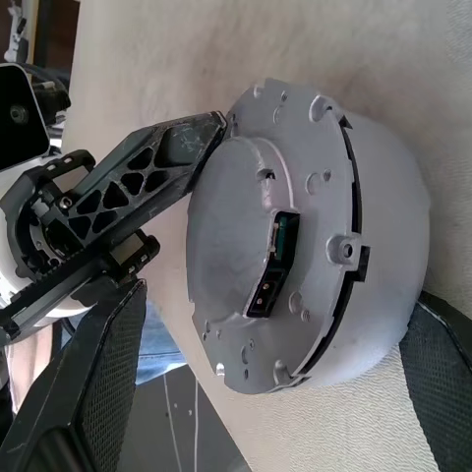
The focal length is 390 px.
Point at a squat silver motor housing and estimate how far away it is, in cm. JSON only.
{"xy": [306, 157], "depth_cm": 8.9}
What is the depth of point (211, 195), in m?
0.118
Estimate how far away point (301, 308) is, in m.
0.082
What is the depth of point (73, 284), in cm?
13.5
